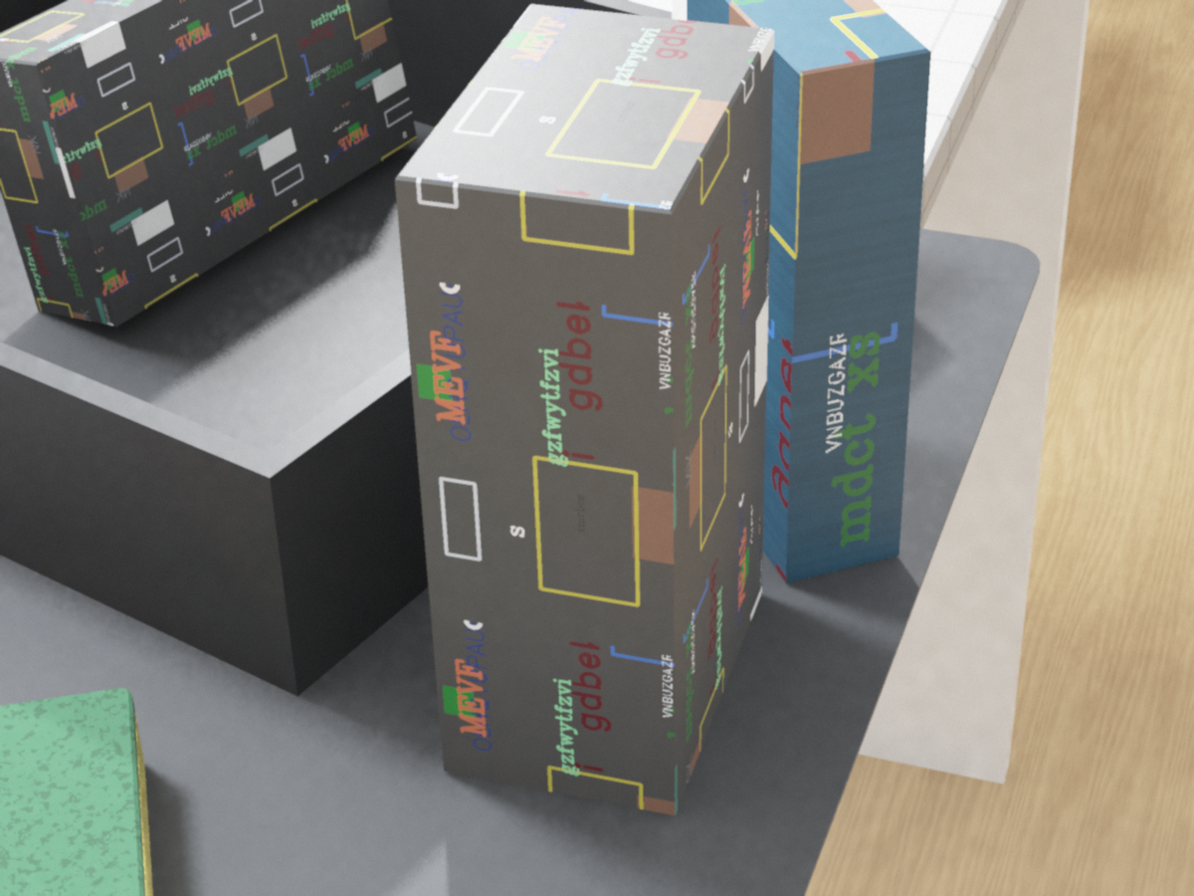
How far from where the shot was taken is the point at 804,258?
61.6 cm

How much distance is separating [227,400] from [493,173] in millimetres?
271

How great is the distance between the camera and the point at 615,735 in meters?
0.589

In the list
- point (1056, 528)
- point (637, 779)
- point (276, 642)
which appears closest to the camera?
point (637, 779)

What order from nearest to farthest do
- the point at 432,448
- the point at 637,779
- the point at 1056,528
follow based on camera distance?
the point at 432,448 < the point at 637,779 < the point at 1056,528

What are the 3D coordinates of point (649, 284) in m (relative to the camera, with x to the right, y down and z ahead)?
(0.012, -0.036, 0.509)

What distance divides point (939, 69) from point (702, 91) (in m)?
0.443

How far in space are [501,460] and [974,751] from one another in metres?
1.061

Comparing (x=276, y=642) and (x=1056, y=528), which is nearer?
(x=276, y=642)

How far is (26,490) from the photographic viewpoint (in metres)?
0.672

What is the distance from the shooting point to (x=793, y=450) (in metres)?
0.651

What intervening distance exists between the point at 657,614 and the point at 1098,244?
65.90 inches

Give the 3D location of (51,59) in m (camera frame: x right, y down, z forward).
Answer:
(-0.177, -0.126, 0.746)

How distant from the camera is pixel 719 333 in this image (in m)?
0.563

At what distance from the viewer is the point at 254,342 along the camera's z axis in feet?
2.593

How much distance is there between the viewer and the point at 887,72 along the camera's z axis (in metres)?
0.593

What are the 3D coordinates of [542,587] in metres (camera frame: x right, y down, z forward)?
(-0.013, 0.035, 0.568)

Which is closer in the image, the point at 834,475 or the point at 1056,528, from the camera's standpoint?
the point at 834,475

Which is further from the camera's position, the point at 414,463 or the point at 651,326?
the point at 414,463

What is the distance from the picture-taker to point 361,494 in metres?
0.637

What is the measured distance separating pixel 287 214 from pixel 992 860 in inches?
32.79

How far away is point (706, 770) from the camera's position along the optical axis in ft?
2.013

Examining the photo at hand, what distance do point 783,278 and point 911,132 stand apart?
5.3 cm
